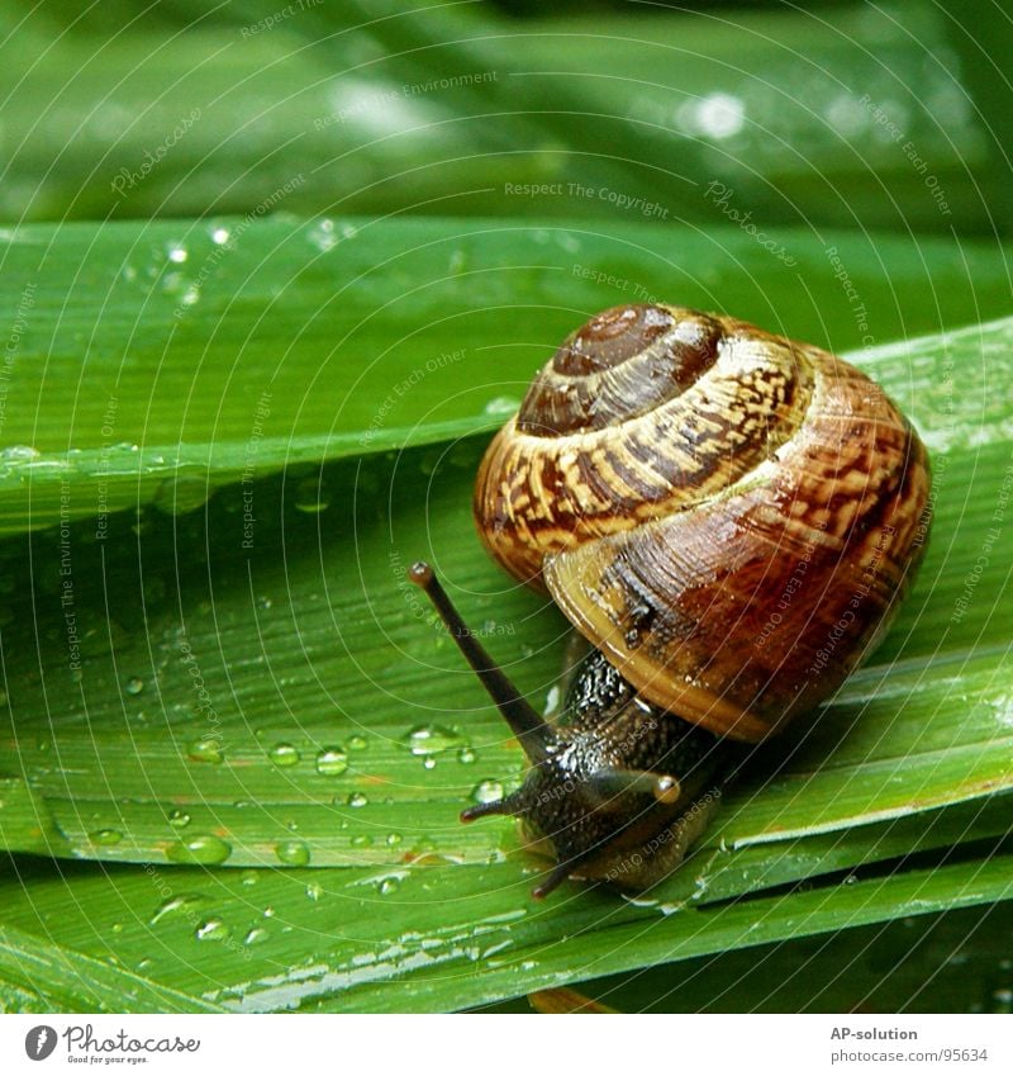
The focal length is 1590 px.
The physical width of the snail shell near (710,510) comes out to 0.7 inches.
